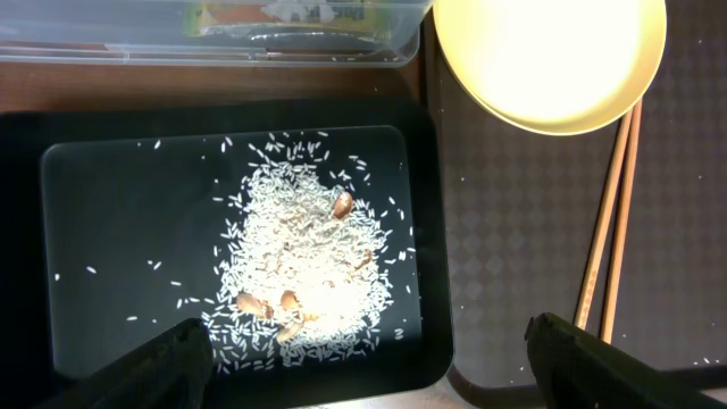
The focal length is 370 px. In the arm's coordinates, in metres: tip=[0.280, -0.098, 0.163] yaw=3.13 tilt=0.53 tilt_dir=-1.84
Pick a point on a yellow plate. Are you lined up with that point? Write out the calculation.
Yellow plate: pixel (553, 60)
Spot straight below the gripper: (329, 265)
Gap right in the image ≈ 0.172 m
Gap up in the image ≈ 0.159 m
Image right, in the arm's axes = (cos(yaw), sin(yaw)) = (cos(3.13), sin(3.13)) = (-1.000, 0.012)
Image up, in the arm's axes = (-sin(yaw), cos(yaw)) = (-0.012, -1.000)
Move = gap right × image right + gap up × image up = 0.172 × (-1.000, 0.012) + 0.159 × (-0.012, -1.000) = (-0.174, -0.157) m
Goal = tip + move = (0.280, -0.098) + (-0.174, -0.157) = (0.106, -0.255) m
Distance to move = √((-0.174)² + (-0.157)²) = 0.234 m
Lined up (within 0.02 m)? 0.234 ≥ 0.02, so no
